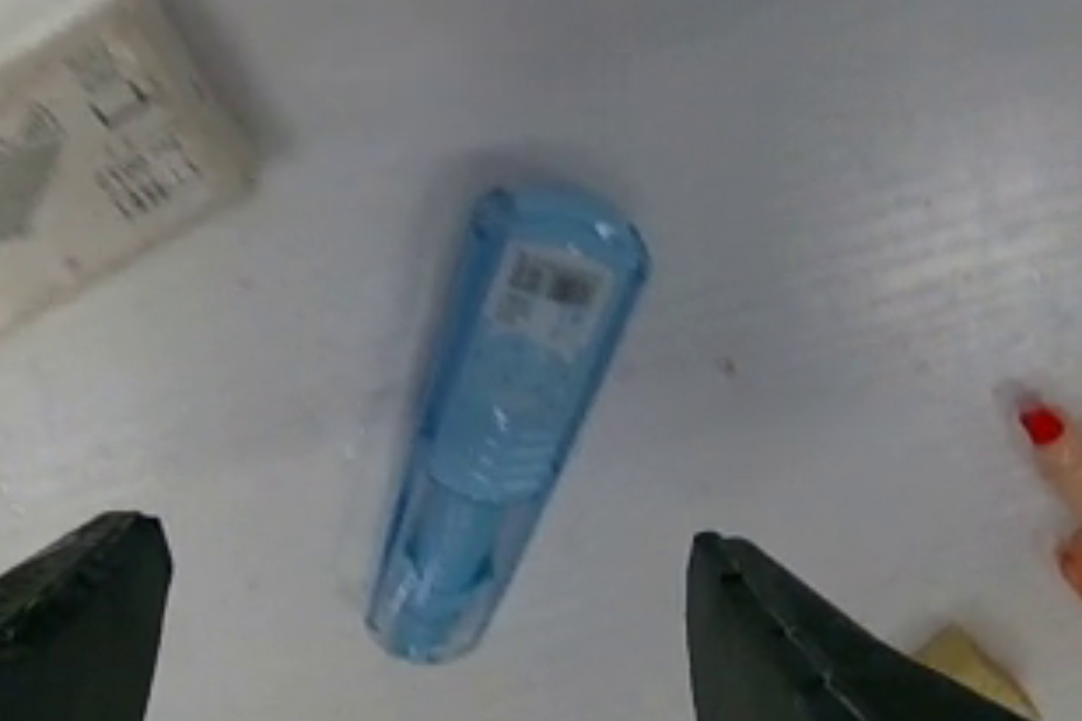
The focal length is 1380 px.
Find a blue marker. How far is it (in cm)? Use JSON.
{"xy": [555, 267], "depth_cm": 20.1}
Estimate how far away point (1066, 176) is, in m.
0.213
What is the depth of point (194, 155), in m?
0.187
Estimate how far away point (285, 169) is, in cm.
20.4
